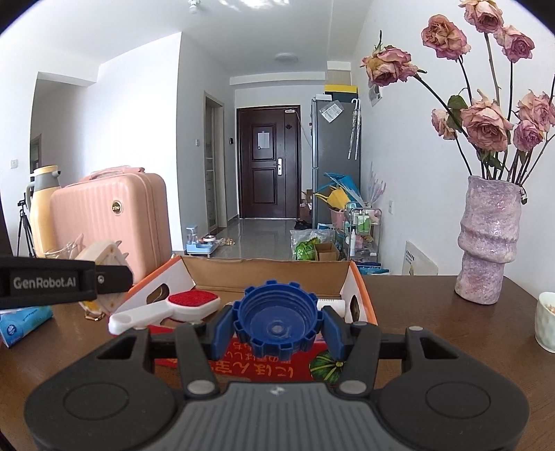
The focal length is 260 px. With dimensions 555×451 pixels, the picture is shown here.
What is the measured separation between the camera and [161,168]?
8.307 ft

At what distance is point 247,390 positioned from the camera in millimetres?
55

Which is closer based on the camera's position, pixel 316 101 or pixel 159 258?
pixel 159 258

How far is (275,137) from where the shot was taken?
4310 millimetres

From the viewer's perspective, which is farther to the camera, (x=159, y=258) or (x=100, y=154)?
(x=100, y=154)

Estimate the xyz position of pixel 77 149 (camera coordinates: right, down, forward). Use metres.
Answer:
(-2.740, -1.388, 2.520)

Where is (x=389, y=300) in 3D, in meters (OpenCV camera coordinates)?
(0.205, 0.091, 0.439)

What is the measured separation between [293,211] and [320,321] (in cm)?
464.0

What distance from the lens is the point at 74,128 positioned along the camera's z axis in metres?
2.432

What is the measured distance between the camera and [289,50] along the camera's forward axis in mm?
2770

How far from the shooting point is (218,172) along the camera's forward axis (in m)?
3.835

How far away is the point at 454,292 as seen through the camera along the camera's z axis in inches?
17.45

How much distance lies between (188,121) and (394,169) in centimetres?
233.3

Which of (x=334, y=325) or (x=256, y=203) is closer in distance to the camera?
(x=334, y=325)

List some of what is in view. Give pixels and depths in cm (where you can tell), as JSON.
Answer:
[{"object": "white cup", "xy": [546, 323]}, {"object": "blue ribbed bottle cap", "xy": [276, 321], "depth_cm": 14.0}, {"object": "box", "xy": [361, 288], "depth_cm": 34.1}]

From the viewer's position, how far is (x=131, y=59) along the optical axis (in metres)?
2.107

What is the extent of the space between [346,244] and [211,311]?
1.883m

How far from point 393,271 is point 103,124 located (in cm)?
349.9
